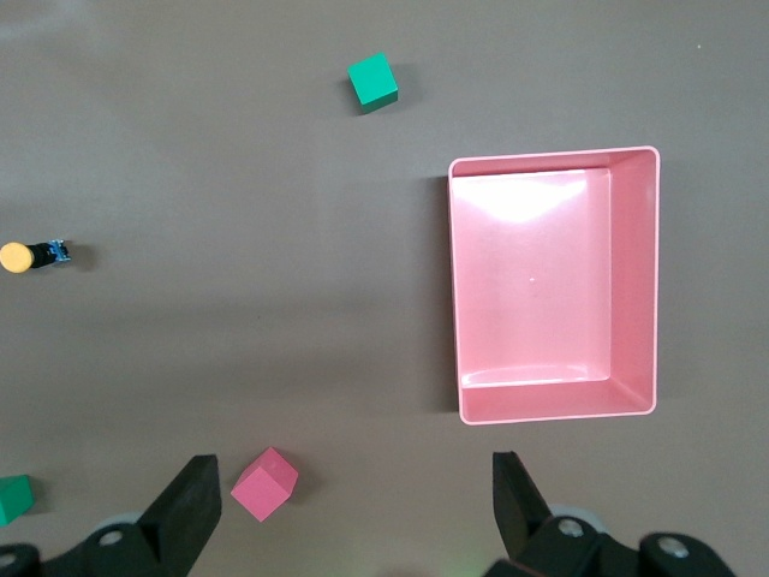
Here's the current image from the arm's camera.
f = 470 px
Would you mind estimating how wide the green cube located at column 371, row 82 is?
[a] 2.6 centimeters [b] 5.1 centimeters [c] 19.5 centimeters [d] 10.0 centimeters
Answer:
[b] 5.1 centimeters
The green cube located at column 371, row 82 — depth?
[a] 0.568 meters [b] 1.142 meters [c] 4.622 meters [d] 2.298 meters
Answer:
[a] 0.568 meters
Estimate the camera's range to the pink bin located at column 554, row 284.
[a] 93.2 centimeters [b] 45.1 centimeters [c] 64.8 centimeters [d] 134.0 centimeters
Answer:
[c] 64.8 centimeters
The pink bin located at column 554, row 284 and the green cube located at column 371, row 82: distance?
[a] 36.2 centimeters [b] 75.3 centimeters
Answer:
[a] 36.2 centimeters
